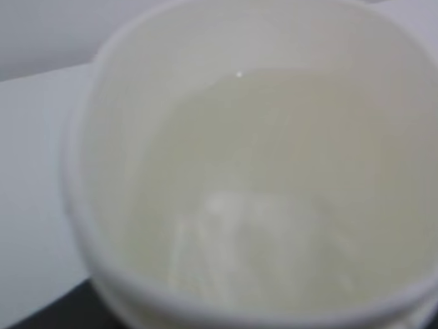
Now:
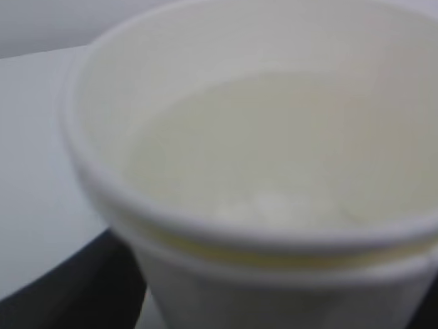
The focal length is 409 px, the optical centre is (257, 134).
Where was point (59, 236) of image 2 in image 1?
[46, 260]
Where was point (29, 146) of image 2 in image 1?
[14, 167]
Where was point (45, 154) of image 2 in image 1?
[30, 175]
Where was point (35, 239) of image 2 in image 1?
[22, 264]
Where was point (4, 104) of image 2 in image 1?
out of view
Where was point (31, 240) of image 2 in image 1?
[18, 266]
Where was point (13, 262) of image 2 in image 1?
[1, 289]
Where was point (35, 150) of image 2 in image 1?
[20, 172]
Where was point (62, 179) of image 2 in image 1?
[47, 200]
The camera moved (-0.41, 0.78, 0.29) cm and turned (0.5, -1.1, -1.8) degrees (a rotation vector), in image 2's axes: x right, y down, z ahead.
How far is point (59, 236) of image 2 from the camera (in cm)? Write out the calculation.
Match in image 1: (46, 260)
Lens distortion: small
Without the rotation = (46, 260) rotated by (-0.5, 1.1, 1.8) degrees = (51, 256)
Parallax in y = 256 - 236 = 20 px
Pixels from centre = 256 - 134 = 122 px
Depth = (focal length * move down - pixels from centre * move ahead) / parallax = (409 * 0.78 - 122 * 0.29) / 20 = (319.02 - 35.38) / 20 = 283.64 / 20 = 14.2 cm
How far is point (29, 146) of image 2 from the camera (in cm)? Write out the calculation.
Match in image 1: (14, 167)
Lens distortion: small
Without the rotation = (14, 167) rotated by (-0.5, 1.1, 1.8) degrees = (23, 163)
Parallax in y = 163 - 146 = 17 px
Pixels from centre = 163 - 134 = 29 px
Depth = (focal length * move down - pixels from centre * move ahead) / parallax = (409 * 0.78 - 29 * 0.29) / 17 = (319.02 - 8.41) / 17 = 310.61 / 17 = 18.3 cm
